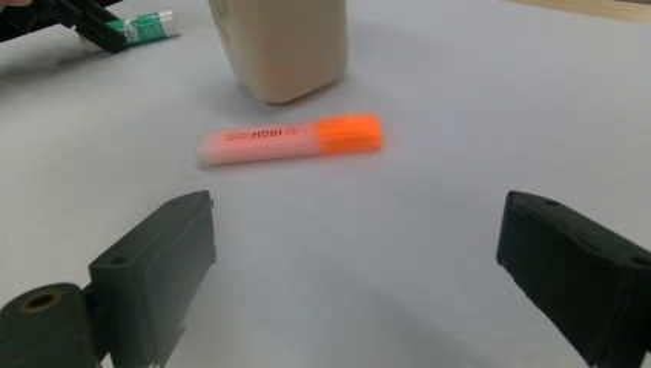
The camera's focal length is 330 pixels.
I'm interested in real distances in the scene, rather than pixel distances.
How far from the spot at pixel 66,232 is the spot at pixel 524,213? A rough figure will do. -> roughly 23 cm
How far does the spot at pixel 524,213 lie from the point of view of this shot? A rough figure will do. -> roughly 9 cm
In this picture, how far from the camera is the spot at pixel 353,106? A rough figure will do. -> roughly 25 cm
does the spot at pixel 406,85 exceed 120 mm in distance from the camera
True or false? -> true
